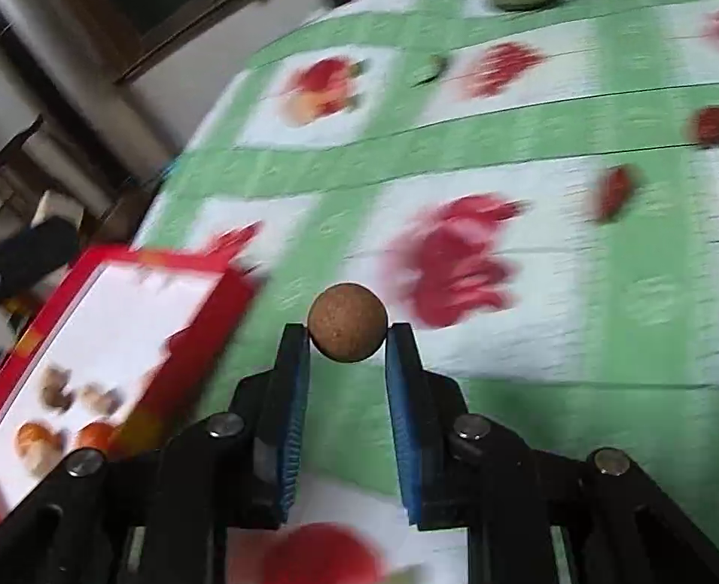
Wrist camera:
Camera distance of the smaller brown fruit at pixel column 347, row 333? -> Around 12.1 centimetres.
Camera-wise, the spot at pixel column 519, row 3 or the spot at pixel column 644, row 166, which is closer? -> The spot at pixel column 644, row 166.
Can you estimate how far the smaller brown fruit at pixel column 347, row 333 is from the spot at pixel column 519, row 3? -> Around 42.0 centimetres.
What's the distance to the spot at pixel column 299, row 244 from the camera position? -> Around 31.5 centimetres.
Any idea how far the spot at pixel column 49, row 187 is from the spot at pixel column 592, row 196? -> Around 183.2 centimetres.
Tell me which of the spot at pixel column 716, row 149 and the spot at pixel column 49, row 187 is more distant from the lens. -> The spot at pixel column 49, row 187.
